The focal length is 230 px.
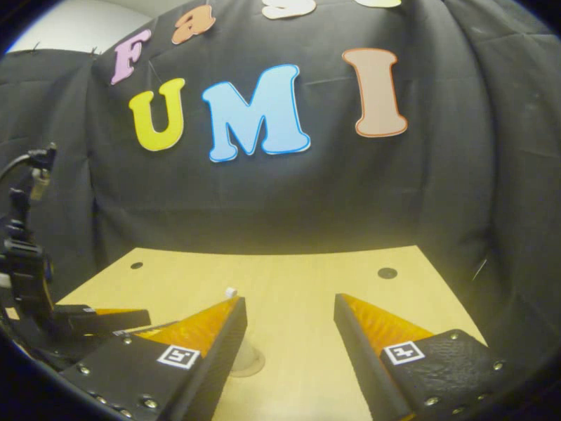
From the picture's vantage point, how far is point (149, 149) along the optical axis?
2.555 feet

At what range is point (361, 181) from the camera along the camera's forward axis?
2.025ft

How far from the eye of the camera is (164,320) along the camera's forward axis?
423 millimetres

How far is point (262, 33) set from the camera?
542 mm

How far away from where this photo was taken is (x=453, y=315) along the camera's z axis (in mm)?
318

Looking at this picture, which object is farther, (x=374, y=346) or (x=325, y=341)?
(x=325, y=341)

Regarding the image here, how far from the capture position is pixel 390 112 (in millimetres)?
513

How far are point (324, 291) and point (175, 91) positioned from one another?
36.21 inches

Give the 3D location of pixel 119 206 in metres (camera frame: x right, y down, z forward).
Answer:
(-0.780, -0.010, 0.889)

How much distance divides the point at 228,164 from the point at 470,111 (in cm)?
79.9

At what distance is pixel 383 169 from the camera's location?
58.8 centimetres

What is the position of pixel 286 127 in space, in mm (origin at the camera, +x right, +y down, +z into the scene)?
(15, -275, 620)

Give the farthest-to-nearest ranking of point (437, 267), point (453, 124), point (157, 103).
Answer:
point (157, 103) > point (437, 267) > point (453, 124)

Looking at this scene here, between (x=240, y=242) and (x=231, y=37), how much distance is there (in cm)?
86.7

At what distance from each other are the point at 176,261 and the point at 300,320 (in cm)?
51.5

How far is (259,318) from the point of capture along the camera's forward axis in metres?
0.445

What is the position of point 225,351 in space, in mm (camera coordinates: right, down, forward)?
(-29, 81, 91)

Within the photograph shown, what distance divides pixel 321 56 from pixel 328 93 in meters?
0.151

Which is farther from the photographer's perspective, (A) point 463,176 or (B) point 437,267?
(B) point 437,267

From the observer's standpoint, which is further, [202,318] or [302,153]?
[302,153]

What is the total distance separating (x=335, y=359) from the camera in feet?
1.012

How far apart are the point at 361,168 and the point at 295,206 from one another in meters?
0.237

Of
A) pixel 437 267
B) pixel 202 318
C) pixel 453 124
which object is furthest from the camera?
pixel 437 267
